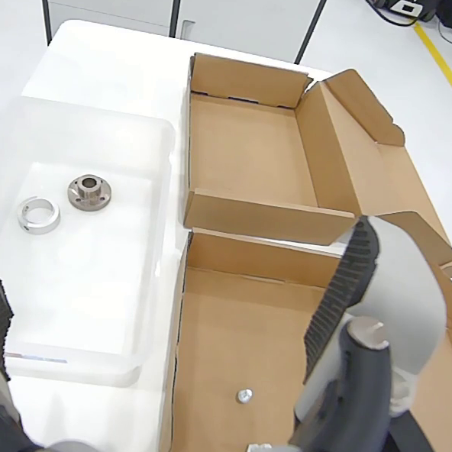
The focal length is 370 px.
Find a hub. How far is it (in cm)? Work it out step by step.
Position in the image: (91, 192)
Endpoints: (67, 193), (111, 193)
Apparent size = 111 − 67 = 44 px
Actual size ≈ 5.5 cm
Distance = focal length × actual size / apparent size = 370 × 5.5 / 44 = 46.2 cm
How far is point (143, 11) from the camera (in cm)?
98.5
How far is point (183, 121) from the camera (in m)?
0.583
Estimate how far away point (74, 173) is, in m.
0.503
